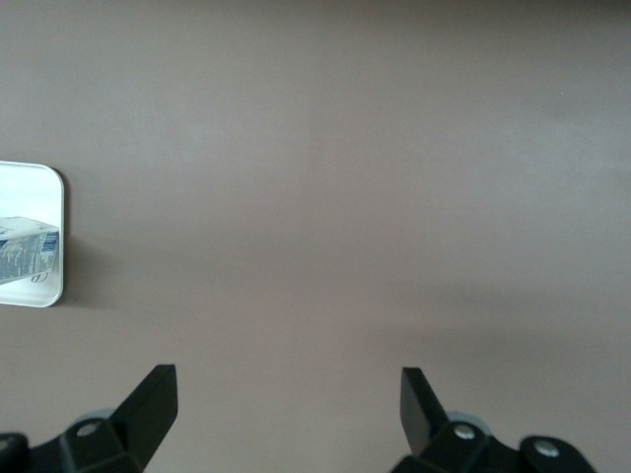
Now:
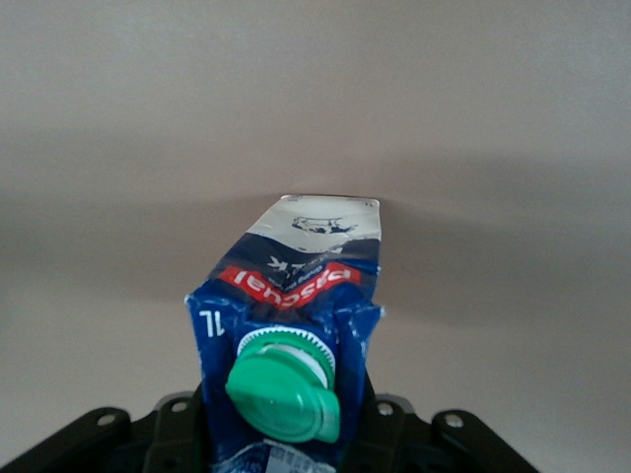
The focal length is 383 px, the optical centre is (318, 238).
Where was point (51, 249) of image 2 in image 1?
[134, 247]
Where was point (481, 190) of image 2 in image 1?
[375, 213]
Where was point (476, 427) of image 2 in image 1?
on the gripper
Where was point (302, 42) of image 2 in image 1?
[283, 140]
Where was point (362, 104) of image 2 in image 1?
[312, 169]
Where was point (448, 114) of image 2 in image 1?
[354, 174]
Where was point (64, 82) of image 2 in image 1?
[161, 155]
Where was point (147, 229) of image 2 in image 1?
[193, 234]
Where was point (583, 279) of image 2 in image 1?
[435, 263]
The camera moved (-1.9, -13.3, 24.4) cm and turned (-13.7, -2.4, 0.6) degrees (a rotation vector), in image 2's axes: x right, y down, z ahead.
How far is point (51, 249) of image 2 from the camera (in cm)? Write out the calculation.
In image 1: (134, 247)
Lens distortion: small
With the camera's turn undone = (134, 247) rotated by (13.7, 2.4, -0.6) degrees = (149, 157)
Parallax in x = 149 - 51 = 98 px
Pixels from centre = 149 - 318 = -169 px
Depth = (focal length * move right - pixels from centre * move ahead) / parallax = (383 * (-1.9) - (-169) * 24.4) / 98 = (-727.7 - (-4123.6)) / 98 = 3395.9 / 98 = 34.7 cm
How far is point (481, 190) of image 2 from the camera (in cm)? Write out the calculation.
In image 1: (375, 213)
Lens distortion: small
With the camera's turn undone = (375, 213) rotated by (13.7, 2.4, -0.6) degrees = (394, 116)
Parallax in x = 394 - 481 = -87 px
Pixels from centre = 394 - 318 = 76 px
Depth = (focal length * move right - pixels from centre * move ahead) / parallax = (383 * (-1.9) - 76 * 24.4) / (-87) = (-727.7 - 1854.4) / (-87) = -2582.1 / (-87) = 29.7 cm
